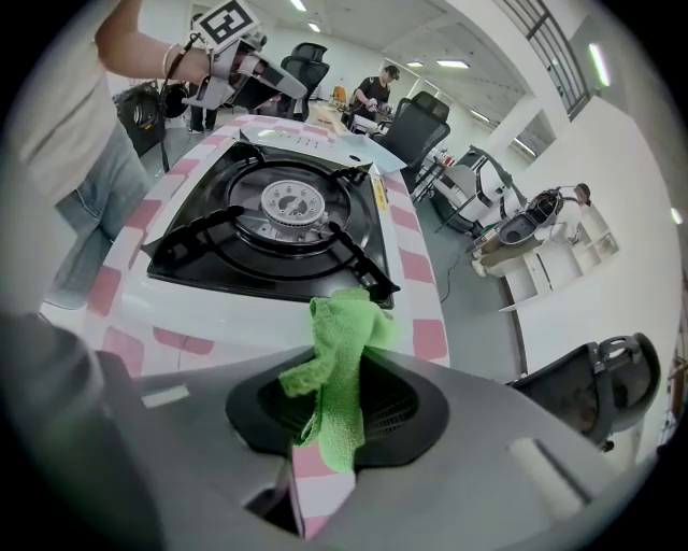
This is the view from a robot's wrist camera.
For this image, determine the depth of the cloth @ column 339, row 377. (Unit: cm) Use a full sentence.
The estimated depth of the cloth @ column 339, row 377 from the camera is 8.1 cm.
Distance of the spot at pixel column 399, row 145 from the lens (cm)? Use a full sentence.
In camera coordinates, the spot at pixel column 399, row 145 has a depth of 124.8 cm.
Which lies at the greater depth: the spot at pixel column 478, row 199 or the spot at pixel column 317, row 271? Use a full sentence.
Given the spot at pixel column 478, row 199 and the spot at pixel column 317, row 271, the farther one from the lens is the spot at pixel column 478, row 199.
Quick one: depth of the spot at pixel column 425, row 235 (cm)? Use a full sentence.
From the lens, the spot at pixel column 425, row 235 is about 171.6 cm away.
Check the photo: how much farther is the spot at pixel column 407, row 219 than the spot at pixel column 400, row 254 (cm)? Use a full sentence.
The range offset of the spot at pixel column 407, row 219 beyond the spot at pixel column 400, row 254 is 6.6 cm.
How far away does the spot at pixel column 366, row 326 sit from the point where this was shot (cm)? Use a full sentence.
The distance from the camera to the spot at pixel column 366, row 326 comes out to 9.4 cm.
